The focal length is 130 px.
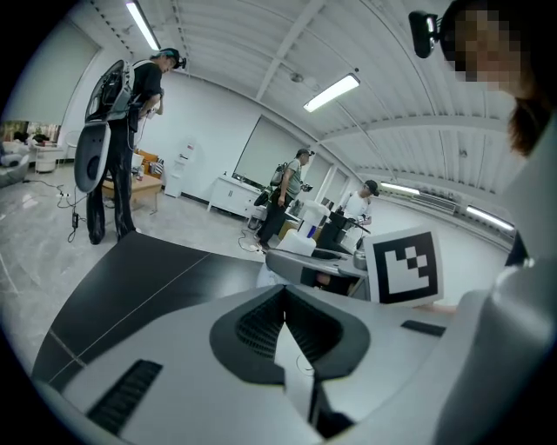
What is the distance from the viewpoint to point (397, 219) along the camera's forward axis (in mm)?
3487

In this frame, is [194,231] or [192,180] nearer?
[194,231]

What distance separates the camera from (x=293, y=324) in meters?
0.09

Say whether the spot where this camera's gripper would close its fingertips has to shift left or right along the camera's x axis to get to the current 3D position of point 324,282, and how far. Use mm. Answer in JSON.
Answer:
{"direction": "right", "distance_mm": 38}

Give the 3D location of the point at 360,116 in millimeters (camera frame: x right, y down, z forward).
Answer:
(1454, -1890, 1766)

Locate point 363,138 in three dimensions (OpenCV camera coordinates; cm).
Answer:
(181.7, -181.1, 229.9)

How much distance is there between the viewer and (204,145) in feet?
7.99

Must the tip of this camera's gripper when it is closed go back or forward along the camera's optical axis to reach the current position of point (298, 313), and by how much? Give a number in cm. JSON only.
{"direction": "back", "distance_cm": 2.4}

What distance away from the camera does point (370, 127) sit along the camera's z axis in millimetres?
1767

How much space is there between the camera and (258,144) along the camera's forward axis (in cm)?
296.5

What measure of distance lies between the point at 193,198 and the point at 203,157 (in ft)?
3.18

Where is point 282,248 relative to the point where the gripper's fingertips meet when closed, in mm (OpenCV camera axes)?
(-4, -14, 79)

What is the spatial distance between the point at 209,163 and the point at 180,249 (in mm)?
3108

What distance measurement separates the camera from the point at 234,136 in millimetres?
2633

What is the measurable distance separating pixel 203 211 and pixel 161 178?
1.37m

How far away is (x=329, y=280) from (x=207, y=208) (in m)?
2.88

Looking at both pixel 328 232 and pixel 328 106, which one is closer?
pixel 328 232

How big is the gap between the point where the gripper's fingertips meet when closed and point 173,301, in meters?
0.15

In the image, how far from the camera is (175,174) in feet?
7.01

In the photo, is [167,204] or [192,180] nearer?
[167,204]

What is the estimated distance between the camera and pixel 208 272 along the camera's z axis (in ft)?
0.67

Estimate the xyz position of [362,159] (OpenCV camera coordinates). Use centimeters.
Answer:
(233.4, -175.8, 315.9)

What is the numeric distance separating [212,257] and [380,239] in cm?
27.6

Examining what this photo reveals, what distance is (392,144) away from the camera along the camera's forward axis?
6.324 ft

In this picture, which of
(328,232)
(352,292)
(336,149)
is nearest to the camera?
(352,292)

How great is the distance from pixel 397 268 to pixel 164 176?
3622 millimetres

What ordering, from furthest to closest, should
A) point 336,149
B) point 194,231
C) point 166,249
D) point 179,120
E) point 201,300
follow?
point 336,149, point 179,120, point 194,231, point 166,249, point 201,300
